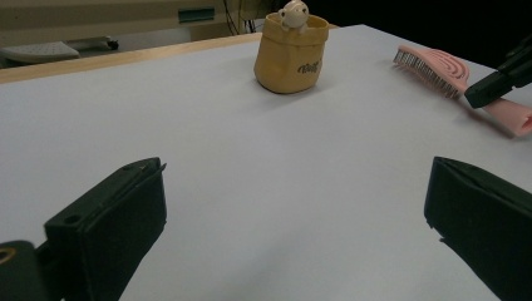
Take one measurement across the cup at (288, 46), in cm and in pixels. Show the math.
Physical span: about 7.3 cm
Opposite edges: (261, 40), (322, 54)
Span in pixels = sqrt((322 - 261)^2 + (54 - 40)^2) = 63 px
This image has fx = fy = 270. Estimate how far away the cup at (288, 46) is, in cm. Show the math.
Depth = focal length * physical span / span in pixels = 270 * 7.3 / 63 = 31.3 cm
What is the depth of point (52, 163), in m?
0.206
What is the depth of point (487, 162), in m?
0.266
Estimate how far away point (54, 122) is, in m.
0.246
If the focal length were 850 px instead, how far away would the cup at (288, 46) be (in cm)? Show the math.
Depth = focal length * physical span / span in pixels = 850 * 7.3 / 63 = 98.5 cm
